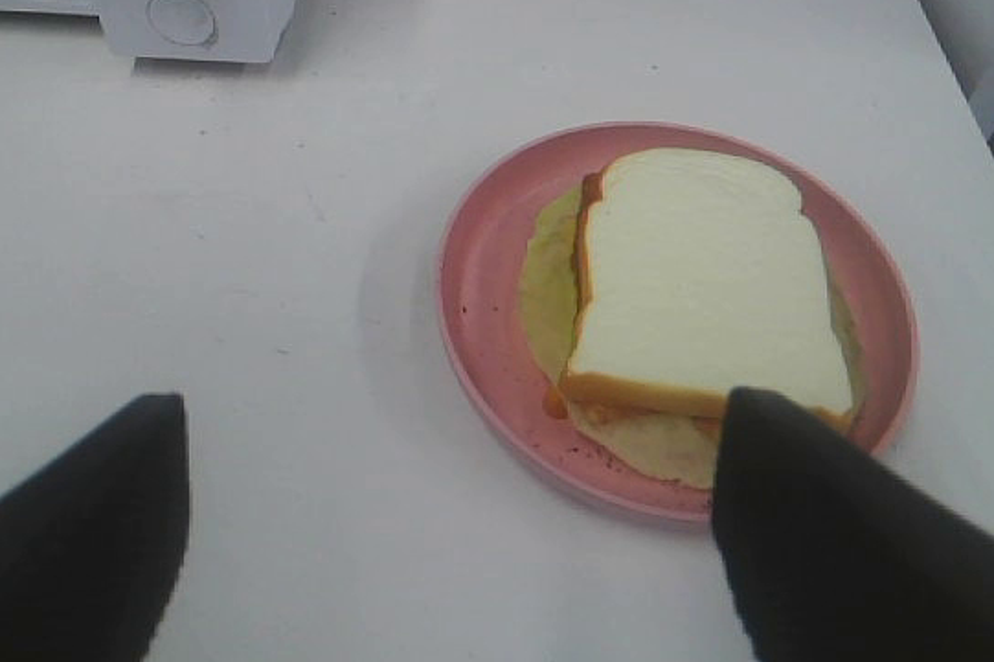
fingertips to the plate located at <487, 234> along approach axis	312 mm
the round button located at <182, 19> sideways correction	left: 139 mm
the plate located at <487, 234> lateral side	right
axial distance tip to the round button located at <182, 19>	410 mm
